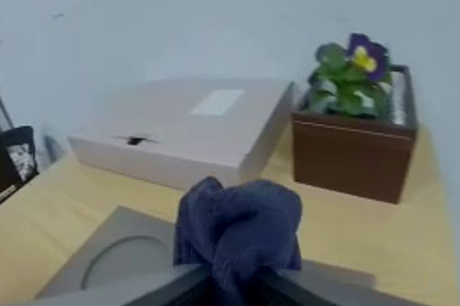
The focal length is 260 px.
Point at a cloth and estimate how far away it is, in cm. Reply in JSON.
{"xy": [238, 231], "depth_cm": 10.1}
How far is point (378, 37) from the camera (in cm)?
35.5
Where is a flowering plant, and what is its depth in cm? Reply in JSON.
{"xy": [352, 76], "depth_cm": 24.7}
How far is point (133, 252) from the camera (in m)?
0.20
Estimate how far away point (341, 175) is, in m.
0.28
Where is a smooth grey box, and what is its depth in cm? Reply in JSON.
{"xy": [177, 132], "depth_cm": 34.5}
